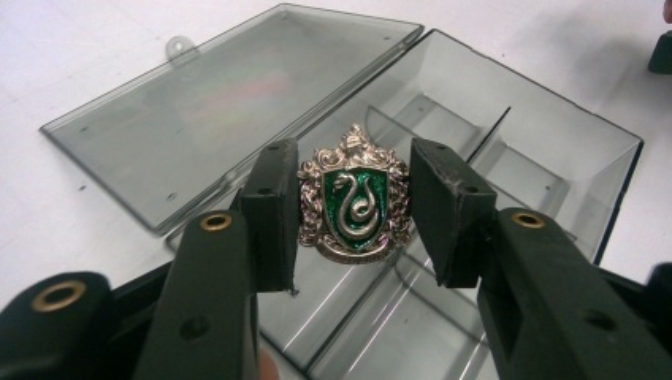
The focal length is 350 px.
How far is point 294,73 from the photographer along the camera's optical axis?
23.2 cm

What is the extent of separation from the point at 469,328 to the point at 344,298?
0.188 ft

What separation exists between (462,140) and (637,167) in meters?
0.117

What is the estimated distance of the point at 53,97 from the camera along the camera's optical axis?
0.199m

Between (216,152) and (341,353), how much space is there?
12.2 cm

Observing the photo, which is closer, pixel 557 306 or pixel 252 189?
pixel 557 306

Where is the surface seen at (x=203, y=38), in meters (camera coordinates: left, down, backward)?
(0.094, -0.107, -0.241)

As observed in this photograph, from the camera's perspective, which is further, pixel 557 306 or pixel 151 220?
pixel 151 220

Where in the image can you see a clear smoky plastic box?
(553, 149)

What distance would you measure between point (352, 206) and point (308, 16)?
228mm

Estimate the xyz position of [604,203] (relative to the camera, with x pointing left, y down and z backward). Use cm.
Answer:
(-12.3, 0.6, -15.7)

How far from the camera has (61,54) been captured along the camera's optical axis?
218 millimetres

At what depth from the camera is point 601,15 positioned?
326mm

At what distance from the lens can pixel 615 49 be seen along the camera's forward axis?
11.57 inches

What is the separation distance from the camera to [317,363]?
0.139 m

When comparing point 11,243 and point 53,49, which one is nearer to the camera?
point 11,243

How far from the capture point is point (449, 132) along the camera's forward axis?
218 millimetres

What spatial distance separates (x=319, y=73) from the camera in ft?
0.769

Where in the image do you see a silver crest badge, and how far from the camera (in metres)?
(354,205), 0.092 metres
